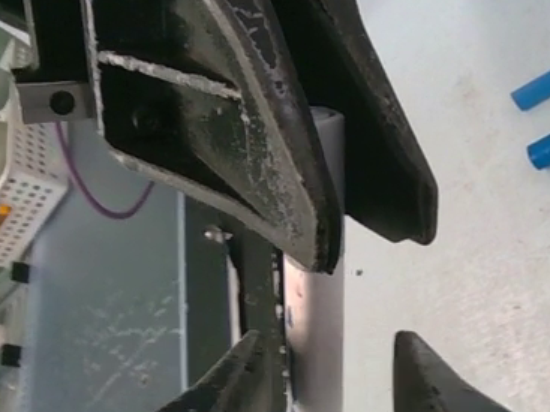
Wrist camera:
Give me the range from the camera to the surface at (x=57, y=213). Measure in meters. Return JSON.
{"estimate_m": 0.901}

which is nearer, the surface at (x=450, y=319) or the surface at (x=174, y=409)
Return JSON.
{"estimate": "surface at (x=174, y=409)"}

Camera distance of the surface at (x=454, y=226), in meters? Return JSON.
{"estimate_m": 0.370}

